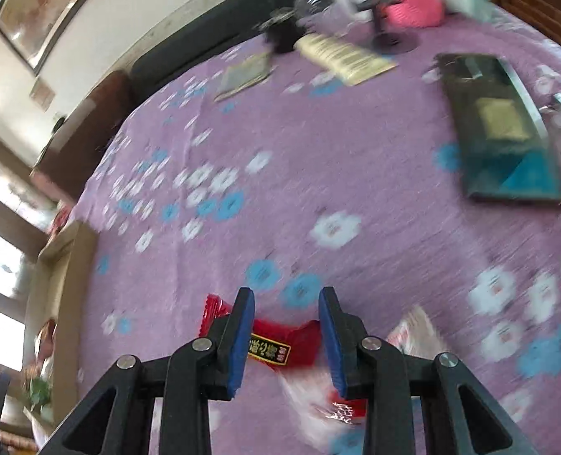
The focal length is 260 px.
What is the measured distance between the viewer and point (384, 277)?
122 millimetres

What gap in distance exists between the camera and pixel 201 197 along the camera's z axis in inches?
8.75

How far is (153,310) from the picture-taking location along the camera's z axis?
18.5 centimetres

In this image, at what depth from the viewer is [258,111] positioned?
25.3 centimetres

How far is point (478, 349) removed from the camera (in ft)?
0.267

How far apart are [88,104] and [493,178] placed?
177.4 cm

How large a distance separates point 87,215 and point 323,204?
1.389 ft

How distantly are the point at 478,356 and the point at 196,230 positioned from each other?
0.210m

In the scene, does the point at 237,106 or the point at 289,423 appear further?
the point at 237,106

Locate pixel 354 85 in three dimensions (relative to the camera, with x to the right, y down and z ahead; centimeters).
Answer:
(6.7, -13.2, 20.6)

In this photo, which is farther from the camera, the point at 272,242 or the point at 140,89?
the point at 140,89

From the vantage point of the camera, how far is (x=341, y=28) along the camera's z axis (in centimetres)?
28.5

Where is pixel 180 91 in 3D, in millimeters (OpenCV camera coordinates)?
(-208, -281, 449)

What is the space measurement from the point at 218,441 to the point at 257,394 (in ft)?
0.146

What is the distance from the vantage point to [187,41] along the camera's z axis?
108.1 centimetres

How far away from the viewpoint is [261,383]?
0.399 feet

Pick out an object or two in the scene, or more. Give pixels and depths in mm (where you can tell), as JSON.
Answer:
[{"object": "booklet", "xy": [246, 74], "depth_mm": 322}, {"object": "dark tablet-like box", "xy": [500, 128]}, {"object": "red snack packet", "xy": [276, 341], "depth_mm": 112}, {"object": "beige box", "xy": [342, 54], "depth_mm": 218}, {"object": "pink cup", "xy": [410, 0]}]

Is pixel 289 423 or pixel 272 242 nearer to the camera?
pixel 289 423
